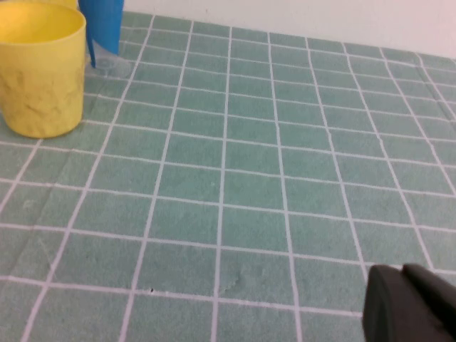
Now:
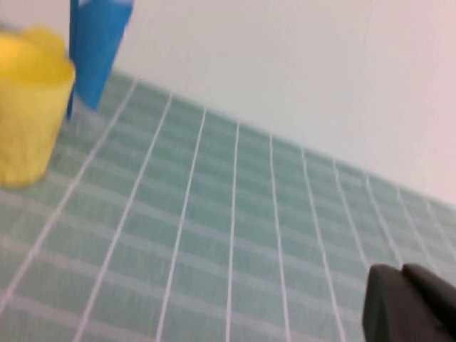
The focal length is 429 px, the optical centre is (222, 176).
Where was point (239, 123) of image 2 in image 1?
[269, 33]
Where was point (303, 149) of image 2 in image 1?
[343, 44]
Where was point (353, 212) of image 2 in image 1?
[410, 96]
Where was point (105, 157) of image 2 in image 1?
[138, 95]
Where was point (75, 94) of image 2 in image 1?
[94, 41]
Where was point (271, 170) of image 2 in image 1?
[312, 73]
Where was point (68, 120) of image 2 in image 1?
[93, 66]
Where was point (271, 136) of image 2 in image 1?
[307, 39]
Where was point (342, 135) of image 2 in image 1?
[384, 17]
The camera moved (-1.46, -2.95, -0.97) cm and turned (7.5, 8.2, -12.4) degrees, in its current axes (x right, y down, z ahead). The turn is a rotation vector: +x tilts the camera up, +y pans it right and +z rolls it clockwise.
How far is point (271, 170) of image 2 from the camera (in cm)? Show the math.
Same point in image 1: (312, 73)
Lens distortion: small
With the camera's turn undone = (312, 73) rotated by (-7.5, -8.2, 12.4) degrees = (262, 146)
Parallax in y = 146 − 170 = -24 px
Pixels from centre = 146 − 176 = -30 px
Depth = (focal length × move down − pixels from centre × move ahead) ÷ parallax = (429 × (-2.95) − (-30) × (-0.97)) ÷ (-24) = (-1265.55 − 29.1) ÷ (-24) = -1294.65 ÷ (-24) = 53.9 cm
